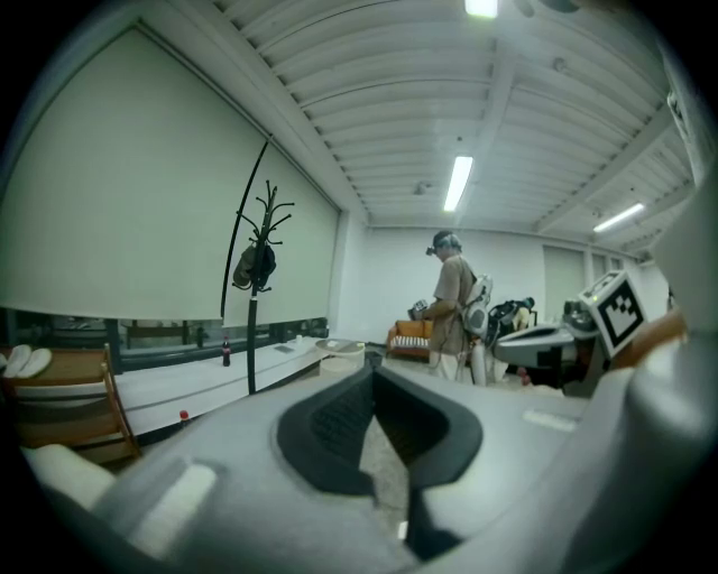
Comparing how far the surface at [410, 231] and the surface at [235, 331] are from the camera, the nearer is the surface at [235, 331].
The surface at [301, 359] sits 6 feet from the camera.
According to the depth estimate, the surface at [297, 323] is 8 feet from the camera.
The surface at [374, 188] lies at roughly 9 feet from the camera.
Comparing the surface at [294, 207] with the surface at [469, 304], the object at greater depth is the surface at [294, 207].
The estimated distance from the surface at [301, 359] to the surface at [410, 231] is 10 feet.
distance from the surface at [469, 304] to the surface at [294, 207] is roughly 7 feet
